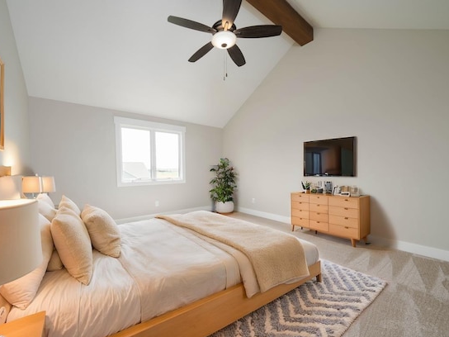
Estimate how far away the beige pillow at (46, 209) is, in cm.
170.0
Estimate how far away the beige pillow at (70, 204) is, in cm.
180.3
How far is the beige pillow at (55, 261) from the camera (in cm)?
131.4
